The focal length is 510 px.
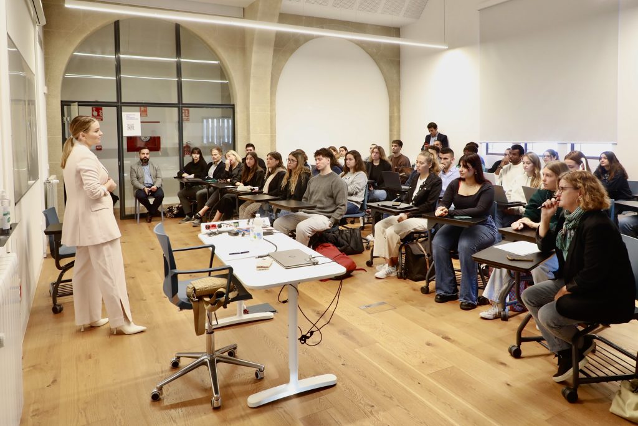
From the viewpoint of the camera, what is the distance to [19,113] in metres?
4.19

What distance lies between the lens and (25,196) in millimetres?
4391

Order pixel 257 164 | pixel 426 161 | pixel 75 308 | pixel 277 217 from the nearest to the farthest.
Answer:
1. pixel 75 308
2. pixel 426 161
3. pixel 277 217
4. pixel 257 164

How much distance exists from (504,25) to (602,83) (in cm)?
247

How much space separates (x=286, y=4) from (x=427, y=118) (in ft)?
13.5

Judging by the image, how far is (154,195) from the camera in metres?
9.24

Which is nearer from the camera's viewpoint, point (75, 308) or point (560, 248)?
point (560, 248)

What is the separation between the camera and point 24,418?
272cm

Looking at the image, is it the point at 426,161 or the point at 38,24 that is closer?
the point at 426,161

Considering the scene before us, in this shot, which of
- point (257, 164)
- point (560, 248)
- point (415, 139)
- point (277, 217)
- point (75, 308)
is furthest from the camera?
point (415, 139)

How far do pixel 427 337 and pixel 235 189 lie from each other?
14.0 ft

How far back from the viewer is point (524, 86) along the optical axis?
31.9 ft

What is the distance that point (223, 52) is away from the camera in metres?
10.5

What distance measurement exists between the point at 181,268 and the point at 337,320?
99.4 inches

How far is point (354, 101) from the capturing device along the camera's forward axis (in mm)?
12297

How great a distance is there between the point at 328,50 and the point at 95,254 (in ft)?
30.5

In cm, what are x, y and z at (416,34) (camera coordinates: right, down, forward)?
(232, -424, 1212)

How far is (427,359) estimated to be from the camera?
11.0ft

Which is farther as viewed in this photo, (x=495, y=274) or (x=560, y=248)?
(x=495, y=274)

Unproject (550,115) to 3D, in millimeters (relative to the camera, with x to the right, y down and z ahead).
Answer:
(4208, -1767, 9266)

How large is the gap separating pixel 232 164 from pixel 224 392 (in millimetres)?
6221

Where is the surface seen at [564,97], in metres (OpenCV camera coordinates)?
(4.34, -2.03, 8.99)

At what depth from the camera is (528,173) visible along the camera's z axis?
575 cm
